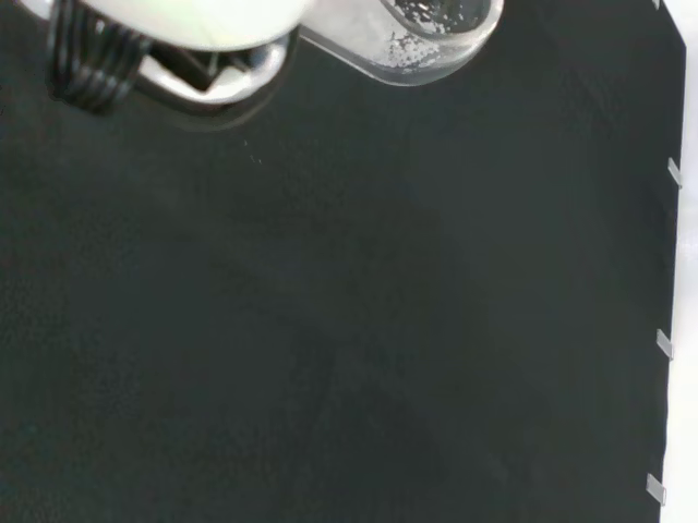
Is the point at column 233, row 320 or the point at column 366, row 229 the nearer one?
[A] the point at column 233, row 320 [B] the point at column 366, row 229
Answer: A
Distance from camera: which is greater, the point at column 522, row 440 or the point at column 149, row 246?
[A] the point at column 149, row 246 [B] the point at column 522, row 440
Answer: B
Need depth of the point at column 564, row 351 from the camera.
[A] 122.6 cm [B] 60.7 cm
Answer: B
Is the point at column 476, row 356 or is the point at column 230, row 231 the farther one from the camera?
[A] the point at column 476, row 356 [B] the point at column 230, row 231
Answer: A
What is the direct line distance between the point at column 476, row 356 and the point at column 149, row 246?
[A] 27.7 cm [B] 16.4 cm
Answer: A
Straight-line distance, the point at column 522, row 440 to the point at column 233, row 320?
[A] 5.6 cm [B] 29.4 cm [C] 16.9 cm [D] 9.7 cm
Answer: B
